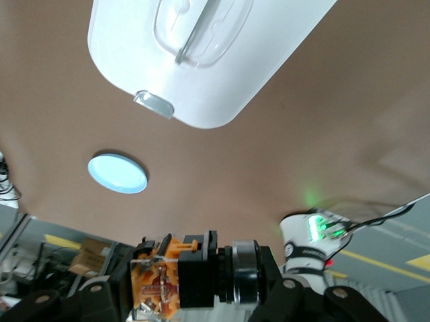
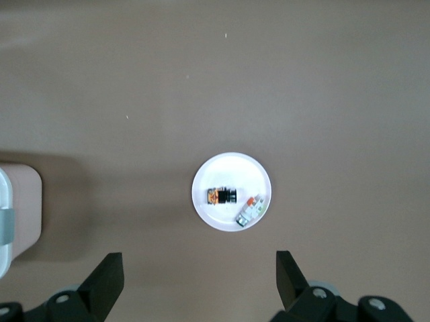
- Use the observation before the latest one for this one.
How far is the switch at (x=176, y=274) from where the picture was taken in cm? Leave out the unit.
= 12.3
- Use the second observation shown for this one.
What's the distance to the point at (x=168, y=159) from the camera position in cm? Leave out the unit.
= 61.2
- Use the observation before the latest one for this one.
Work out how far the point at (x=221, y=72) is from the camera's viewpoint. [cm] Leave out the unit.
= 35.9
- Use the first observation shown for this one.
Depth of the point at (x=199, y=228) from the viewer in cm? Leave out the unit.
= 105.7
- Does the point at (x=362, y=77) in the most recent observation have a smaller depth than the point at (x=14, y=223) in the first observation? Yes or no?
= yes
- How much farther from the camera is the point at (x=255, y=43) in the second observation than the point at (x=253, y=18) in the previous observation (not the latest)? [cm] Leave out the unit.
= 29.4
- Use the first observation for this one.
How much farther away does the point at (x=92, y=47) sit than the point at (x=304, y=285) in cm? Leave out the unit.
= 24.4
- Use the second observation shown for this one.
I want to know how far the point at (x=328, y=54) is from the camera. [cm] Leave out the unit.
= 60.1
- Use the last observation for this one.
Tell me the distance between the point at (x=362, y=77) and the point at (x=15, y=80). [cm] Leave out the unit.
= 80.6
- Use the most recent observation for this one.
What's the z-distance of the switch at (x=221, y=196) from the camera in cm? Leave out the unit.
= 59.4
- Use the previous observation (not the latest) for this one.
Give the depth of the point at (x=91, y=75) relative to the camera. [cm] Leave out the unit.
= 57.0
